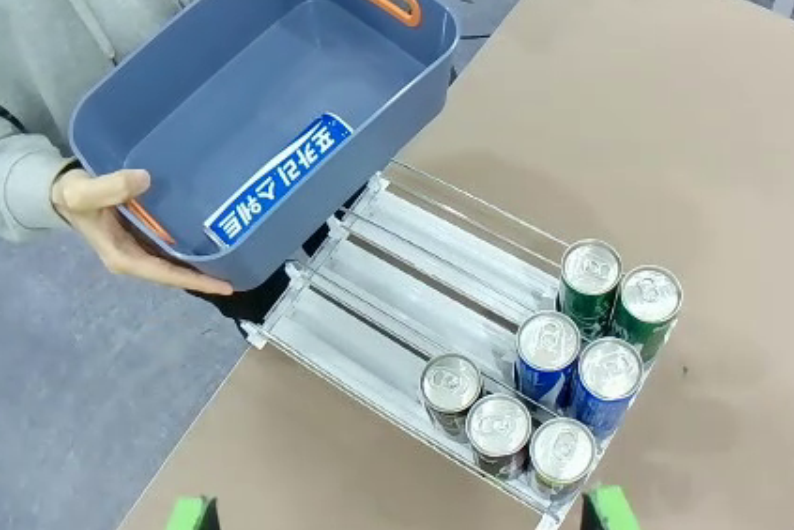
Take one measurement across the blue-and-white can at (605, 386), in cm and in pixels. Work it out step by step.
True size ~ 4.9 cm
Edges: (576, 372), (632, 400)
Apparent size = sqrt((632 - 576)**2 + (400 - 372)**2) = 63 px
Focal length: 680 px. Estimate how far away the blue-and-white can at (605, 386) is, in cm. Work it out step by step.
Depth = focal length * true size / apparent size = 680 * 4.9 / 63 = 52.9 cm
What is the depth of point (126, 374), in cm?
175.5
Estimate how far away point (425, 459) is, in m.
0.644
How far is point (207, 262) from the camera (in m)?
0.493
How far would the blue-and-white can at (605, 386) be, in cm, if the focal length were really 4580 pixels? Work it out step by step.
Depth = focal length * true size / apparent size = 4580 * 4.9 / 63 = 356.2 cm
